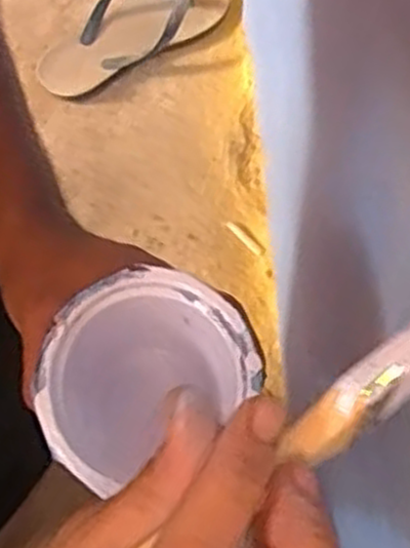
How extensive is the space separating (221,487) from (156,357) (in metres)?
0.219

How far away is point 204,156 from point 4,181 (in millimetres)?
538

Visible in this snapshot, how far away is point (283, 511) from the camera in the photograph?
22.7 centimetres

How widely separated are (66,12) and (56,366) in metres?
0.770

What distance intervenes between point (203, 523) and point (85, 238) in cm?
21.7

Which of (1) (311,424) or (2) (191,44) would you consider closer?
(1) (311,424)

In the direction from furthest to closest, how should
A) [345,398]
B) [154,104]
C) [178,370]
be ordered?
[154,104], [178,370], [345,398]

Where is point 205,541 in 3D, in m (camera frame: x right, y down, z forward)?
(0.000, 0.068, 0.214)

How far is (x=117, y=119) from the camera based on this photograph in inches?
37.14

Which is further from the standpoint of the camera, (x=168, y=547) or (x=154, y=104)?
(x=154, y=104)

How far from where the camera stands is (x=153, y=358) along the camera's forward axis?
0.435 metres

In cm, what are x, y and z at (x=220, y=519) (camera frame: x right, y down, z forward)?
(0.4, 6.3, 21.5)

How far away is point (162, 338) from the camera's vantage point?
43.4 cm

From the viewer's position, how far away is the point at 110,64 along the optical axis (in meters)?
0.953

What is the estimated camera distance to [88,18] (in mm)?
997

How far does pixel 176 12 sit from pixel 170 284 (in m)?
0.702

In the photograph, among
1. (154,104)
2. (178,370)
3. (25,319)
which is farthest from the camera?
(154,104)

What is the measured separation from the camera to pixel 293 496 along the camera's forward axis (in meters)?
0.229

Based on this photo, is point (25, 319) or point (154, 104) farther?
point (154, 104)

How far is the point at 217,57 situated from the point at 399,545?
698 millimetres

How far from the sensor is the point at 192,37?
3.225 ft

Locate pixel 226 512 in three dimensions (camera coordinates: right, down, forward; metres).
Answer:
(0.006, 0.062, 0.216)

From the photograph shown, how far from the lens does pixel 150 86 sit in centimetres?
96.0
